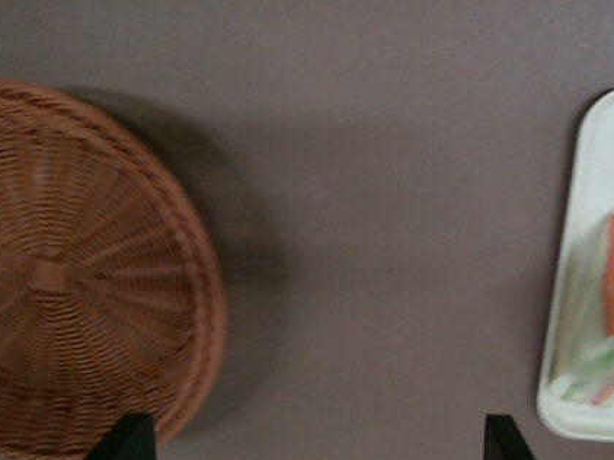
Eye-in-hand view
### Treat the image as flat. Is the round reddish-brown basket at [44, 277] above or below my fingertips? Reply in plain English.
The round reddish-brown basket at [44, 277] appears above the fingertips in the image.

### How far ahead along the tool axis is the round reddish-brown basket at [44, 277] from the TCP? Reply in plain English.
Around 10.9 inches forward.

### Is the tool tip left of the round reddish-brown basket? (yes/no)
no

